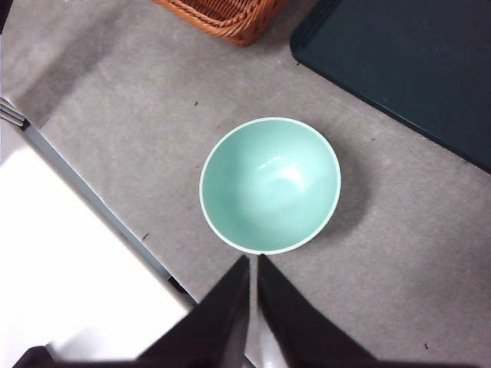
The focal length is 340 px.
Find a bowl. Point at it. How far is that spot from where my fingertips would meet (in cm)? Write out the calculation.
Where the fingertips would meet: pixel (254, 265), depth ≈ 12.3 cm
Bowl: pixel (270, 185), depth ≈ 34.4 cm
Forward = object depth - fingertip depth = 34.4 - 12.3 = 22.1 cm
Right of the fingertips ≈ 1.8 cm
Down from the fingertips ≈ -2.7 cm
Total distance = sqrt(forward^2 + right^2 + down^2) = sqrt(22.1^2 + 1.8^2 + (-2.7)^2) = 22.3 cm
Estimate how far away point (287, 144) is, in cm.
33.3
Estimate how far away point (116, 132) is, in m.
0.414
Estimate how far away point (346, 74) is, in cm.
35.5
